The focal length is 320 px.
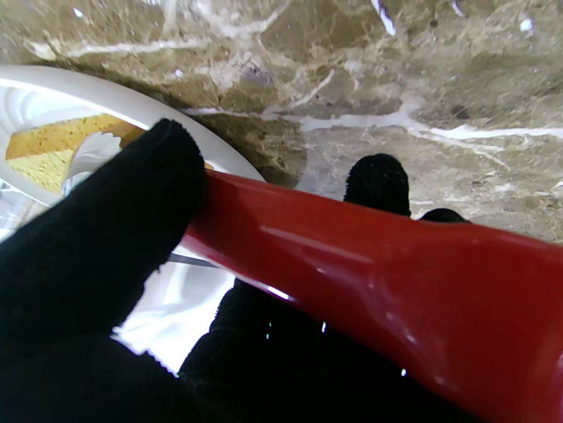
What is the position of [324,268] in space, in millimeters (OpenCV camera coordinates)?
(11, 14, 81)

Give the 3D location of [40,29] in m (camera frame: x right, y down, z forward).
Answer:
(-0.126, -0.095, 0.163)

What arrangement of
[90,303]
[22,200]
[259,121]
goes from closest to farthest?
[90,303] < [259,121] < [22,200]

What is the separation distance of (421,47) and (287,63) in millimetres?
57

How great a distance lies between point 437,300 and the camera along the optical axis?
7.2cm

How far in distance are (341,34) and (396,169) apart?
6.4 centimetres

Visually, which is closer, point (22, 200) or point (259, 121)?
point (259, 121)

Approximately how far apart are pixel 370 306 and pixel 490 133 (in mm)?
137

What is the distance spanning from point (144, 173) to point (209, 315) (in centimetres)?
51.0

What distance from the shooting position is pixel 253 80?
0.541 feet

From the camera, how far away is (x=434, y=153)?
0.615 feet

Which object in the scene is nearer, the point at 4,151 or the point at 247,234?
the point at 247,234

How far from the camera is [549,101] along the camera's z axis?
0.142m

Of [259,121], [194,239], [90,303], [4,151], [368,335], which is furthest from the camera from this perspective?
[4,151]

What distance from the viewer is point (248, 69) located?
0.522 feet

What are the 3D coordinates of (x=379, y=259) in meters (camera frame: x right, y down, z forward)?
(0.023, 0.011, 0.077)

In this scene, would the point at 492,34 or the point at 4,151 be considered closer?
the point at 492,34

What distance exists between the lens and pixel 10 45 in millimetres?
177

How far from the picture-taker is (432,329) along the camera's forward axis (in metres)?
0.072

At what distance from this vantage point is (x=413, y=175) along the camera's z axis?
209 millimetres

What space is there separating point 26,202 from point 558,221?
2.054 feet

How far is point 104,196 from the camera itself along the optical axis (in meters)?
0.065

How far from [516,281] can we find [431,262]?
16mm
